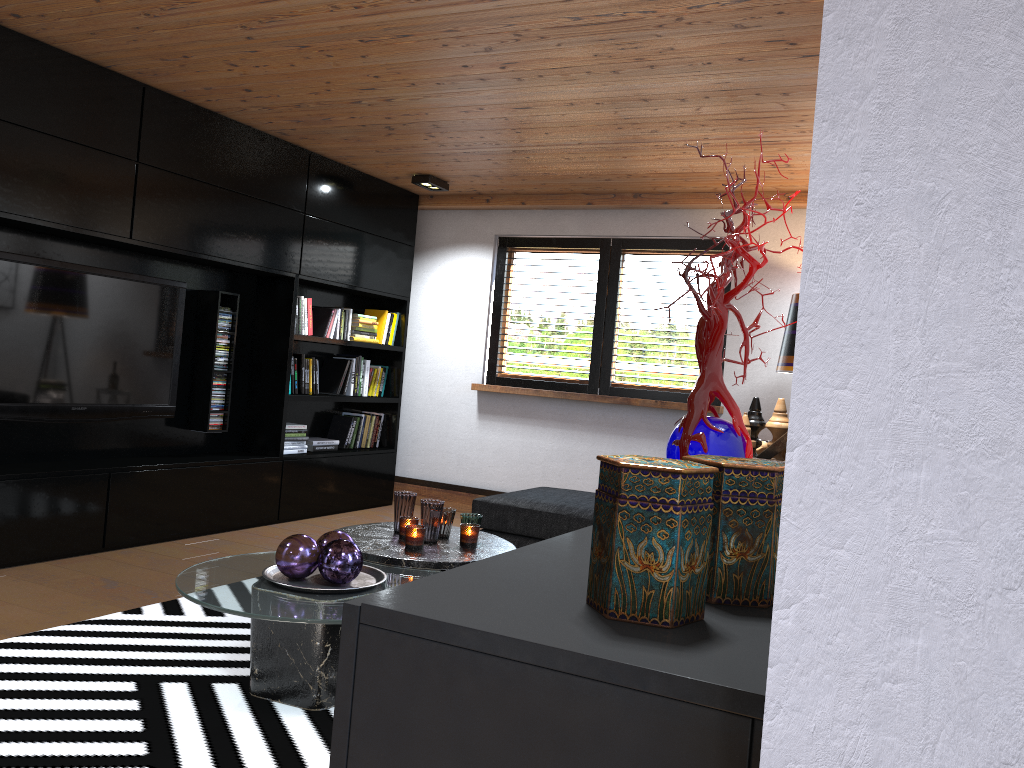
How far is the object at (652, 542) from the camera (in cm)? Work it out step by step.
Edges: (658, 458), (643, 624)
True span ≈ 14.8 cm
Span in the image = √((658 - 643)² + (624 - 458)²) = 167 px
Focal length ≈ 890 px
Depth = focal length × true span / span in the image = 890 × 14.8 / 167 = 78.9 cm
